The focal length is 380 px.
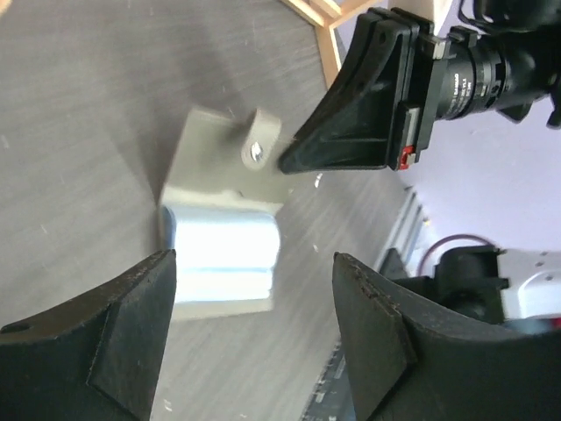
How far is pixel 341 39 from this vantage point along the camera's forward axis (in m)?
0.65

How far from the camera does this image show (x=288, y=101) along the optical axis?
1.516 ft

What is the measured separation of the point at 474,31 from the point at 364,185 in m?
0.32

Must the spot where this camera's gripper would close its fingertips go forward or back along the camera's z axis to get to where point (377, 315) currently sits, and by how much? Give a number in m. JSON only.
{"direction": "back", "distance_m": 0.055}

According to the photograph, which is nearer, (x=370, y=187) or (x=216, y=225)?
(x=216, y=225)

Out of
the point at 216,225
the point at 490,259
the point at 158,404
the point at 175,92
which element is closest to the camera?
the point at 158,404

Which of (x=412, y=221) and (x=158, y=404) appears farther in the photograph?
(x=412, y=221)

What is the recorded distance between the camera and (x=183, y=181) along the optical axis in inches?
10.57

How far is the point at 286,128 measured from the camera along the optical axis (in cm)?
44.2

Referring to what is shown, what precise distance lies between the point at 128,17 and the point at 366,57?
0.617ft

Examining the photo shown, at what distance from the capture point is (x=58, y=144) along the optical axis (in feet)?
0.73

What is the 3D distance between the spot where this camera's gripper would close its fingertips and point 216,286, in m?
0.14

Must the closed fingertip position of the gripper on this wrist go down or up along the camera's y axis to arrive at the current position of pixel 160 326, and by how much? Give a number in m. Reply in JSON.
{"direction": "down", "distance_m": 0.020}

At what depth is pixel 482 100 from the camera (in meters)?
0.28

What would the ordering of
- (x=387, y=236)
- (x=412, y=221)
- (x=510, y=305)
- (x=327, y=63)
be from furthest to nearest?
1. (x=412, y=221)
2. (x=387, y=236)
3. (x=327, y=63)
4. (x=510, y=305)

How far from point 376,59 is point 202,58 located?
17.6 cm

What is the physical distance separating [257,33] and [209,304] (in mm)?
321

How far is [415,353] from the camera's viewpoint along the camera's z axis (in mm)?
72

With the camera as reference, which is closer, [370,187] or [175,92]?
[175,92]

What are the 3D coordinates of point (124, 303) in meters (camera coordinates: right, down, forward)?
(-0.038, 0.023, 0.091)

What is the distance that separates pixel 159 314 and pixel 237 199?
178 mm

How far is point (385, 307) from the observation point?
3.54 inches

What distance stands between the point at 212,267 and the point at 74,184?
0.357 feet

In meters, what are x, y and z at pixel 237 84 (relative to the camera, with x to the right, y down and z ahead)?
(-0.045, -0.128, 0.385)

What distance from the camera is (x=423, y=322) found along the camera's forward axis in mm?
78

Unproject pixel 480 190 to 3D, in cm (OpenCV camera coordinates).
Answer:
(36.4, -3.6, 70.9)

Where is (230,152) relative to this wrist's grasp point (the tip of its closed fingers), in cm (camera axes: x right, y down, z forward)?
(-2.4, -6.0, 11.7)
